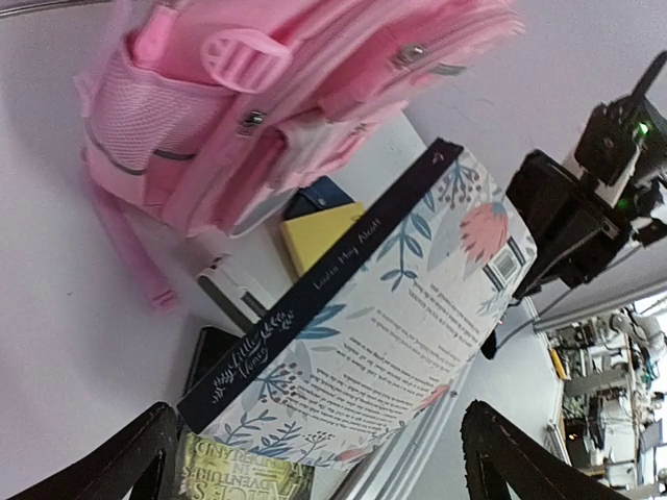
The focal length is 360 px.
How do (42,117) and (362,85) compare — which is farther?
(42,117)

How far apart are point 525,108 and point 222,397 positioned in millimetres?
792

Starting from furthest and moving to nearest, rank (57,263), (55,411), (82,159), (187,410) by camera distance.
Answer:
(82,159)
(57,263)
(55,411)
(187,410)

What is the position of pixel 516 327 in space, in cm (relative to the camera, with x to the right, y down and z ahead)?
(46.4, 20.4, 75.8)

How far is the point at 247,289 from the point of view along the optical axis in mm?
341

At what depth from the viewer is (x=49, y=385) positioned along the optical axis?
21.0cm

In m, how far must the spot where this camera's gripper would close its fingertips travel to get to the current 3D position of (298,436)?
0.101

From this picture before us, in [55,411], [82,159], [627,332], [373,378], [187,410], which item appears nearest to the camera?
[187,410]

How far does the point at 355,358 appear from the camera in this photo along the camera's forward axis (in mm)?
169

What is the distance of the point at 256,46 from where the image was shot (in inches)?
5.74

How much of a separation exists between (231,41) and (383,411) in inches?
8.41

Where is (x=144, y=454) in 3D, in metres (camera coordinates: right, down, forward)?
(-0.044, 0.052, 0.069)

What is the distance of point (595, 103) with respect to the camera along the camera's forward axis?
55.8 centimetres

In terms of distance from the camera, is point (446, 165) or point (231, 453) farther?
point (231, 453)

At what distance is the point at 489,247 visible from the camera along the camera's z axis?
162 millimetres

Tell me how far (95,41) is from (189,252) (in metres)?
0.312

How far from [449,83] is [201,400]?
2.633ft

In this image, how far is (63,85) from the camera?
29.6 cm

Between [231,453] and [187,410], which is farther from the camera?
[231,453]

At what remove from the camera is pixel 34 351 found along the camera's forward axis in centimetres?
21.2

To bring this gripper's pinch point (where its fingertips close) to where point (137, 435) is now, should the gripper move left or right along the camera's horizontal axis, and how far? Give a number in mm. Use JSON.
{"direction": "left", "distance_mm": 45}

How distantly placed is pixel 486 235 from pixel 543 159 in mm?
123

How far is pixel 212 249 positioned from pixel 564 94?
29.29 inches

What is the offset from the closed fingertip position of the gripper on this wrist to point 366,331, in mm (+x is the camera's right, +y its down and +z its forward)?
(20, -10, 71)

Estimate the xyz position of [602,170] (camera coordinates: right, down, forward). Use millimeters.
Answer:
(178, -47, 176)

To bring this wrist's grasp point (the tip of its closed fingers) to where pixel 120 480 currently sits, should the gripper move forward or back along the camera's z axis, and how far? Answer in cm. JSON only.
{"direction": "back", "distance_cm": 3.7}

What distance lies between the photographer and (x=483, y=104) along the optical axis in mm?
704
